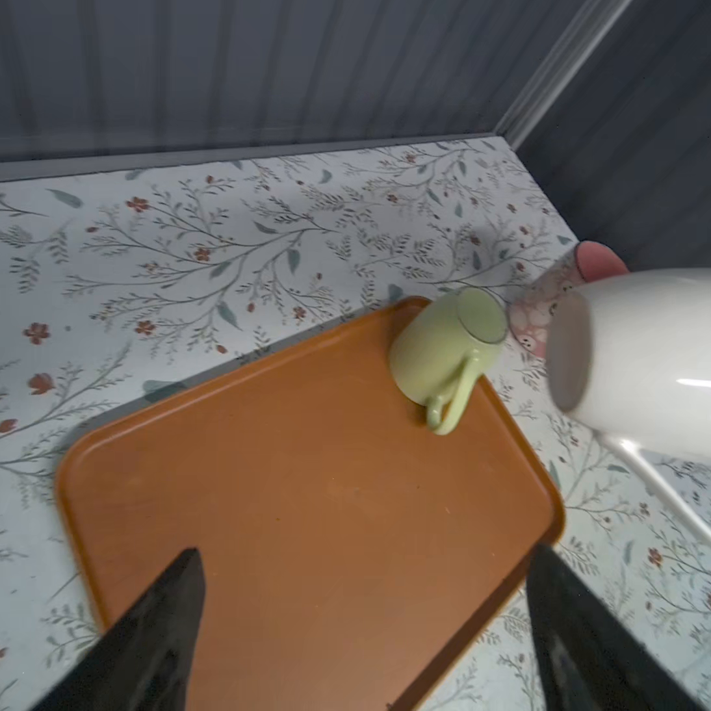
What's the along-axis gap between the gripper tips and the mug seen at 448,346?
10.2 inches

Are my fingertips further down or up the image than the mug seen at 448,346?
down

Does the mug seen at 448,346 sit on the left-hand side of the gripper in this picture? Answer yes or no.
no

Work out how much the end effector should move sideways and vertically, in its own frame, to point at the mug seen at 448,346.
right by 2.8 inches and down by 3.9 inches

